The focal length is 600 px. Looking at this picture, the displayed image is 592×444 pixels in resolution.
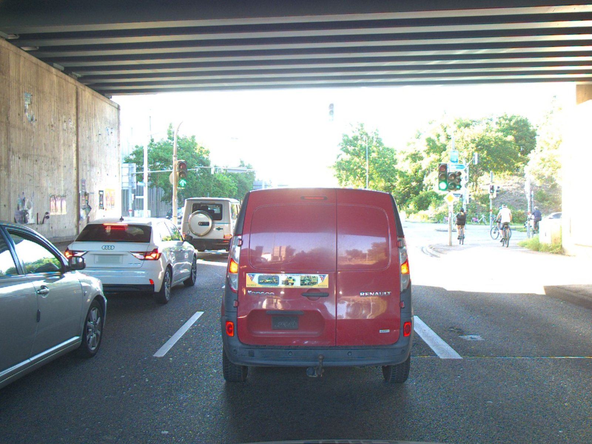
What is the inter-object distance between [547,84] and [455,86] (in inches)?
108

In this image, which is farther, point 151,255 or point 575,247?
point 575,247

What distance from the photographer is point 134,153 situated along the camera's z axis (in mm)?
75090

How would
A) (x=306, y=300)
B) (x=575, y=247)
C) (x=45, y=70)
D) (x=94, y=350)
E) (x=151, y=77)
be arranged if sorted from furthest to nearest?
(x=575, y=247)
(x=151, y=77)
(x=45, y=70)
(x=94, y=350)
(x=306, y=300)

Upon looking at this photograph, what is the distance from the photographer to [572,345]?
280 inches

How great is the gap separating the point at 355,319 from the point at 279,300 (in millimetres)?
661

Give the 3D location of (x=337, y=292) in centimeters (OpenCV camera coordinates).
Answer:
(36, 57, 509)

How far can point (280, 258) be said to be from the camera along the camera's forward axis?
5.08m

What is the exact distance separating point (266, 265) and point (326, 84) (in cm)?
1455

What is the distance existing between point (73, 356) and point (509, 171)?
73.0 m

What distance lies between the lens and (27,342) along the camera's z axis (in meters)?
4.83

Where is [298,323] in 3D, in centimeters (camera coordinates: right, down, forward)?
(2, 81, 505)

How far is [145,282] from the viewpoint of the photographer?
976cm

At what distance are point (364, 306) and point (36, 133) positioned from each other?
37.4ft

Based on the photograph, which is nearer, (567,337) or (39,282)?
(39,282)

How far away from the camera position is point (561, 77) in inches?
677

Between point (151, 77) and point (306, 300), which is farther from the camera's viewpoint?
point (151, 77)

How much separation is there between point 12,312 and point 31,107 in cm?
1051

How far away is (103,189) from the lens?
18.6m

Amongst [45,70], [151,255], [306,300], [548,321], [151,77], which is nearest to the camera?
[306,300]

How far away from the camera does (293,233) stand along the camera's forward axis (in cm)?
512

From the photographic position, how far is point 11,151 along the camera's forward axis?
12.8 meters

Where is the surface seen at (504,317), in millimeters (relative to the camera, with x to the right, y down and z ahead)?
(3207, 1406, 9094)
